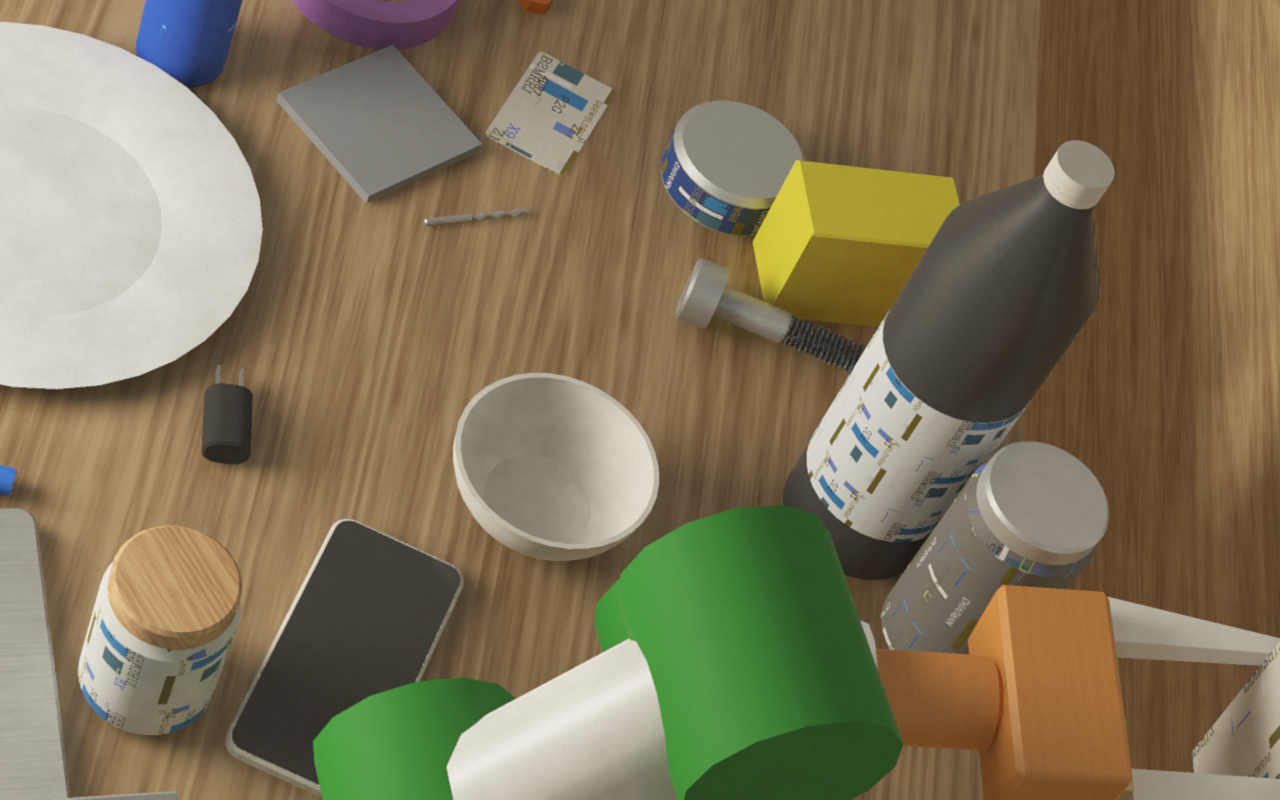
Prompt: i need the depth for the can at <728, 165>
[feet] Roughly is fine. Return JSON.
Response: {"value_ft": 5}

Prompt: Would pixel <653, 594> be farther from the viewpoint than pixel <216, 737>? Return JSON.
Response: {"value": false}

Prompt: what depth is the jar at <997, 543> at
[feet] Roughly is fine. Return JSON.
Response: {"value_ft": 5}

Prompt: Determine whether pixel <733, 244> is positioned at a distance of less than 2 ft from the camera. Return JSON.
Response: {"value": false}

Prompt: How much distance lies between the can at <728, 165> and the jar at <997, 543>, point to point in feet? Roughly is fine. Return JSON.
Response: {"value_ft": 1}

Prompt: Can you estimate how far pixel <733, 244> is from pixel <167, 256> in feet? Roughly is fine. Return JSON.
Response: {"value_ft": 1}

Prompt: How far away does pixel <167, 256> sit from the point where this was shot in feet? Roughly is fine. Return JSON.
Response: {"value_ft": 5}

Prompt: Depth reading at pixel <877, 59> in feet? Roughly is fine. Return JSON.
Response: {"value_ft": 6}

